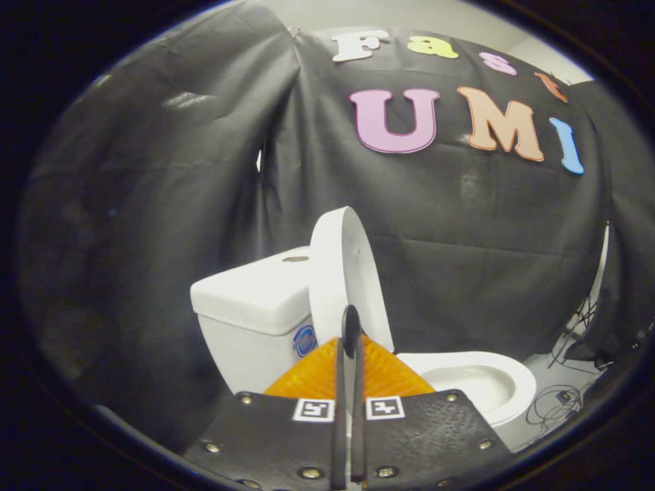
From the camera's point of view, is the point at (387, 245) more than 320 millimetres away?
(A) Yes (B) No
A

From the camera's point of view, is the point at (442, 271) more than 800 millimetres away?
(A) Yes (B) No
B

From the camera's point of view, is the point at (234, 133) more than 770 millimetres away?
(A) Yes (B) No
B

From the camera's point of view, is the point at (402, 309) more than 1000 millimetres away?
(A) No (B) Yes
A

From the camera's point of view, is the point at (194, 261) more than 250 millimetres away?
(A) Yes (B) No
A

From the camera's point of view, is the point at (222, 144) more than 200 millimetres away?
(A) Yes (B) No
A

